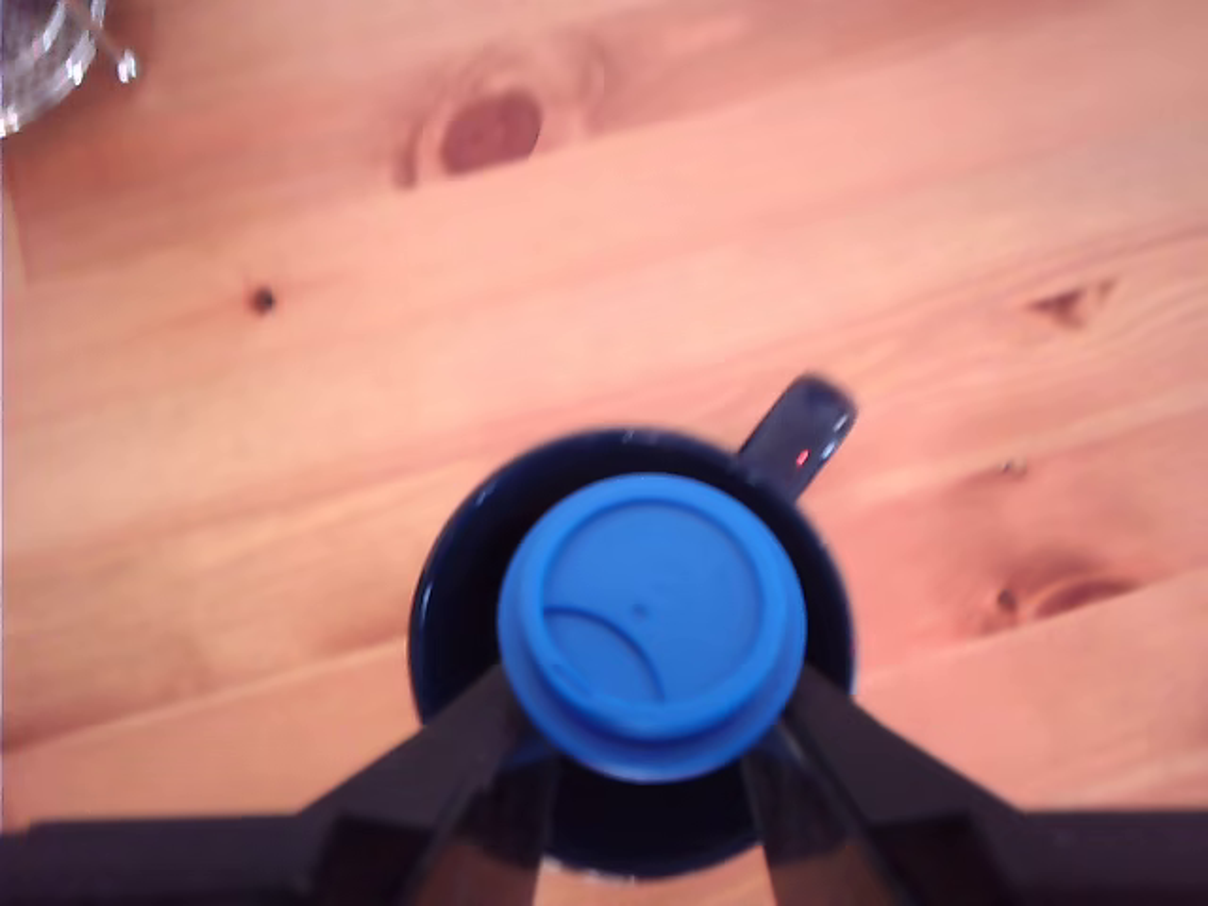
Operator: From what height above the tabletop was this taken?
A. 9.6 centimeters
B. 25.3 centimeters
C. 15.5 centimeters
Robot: B
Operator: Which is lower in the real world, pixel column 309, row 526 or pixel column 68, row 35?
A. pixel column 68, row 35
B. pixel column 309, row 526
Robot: B
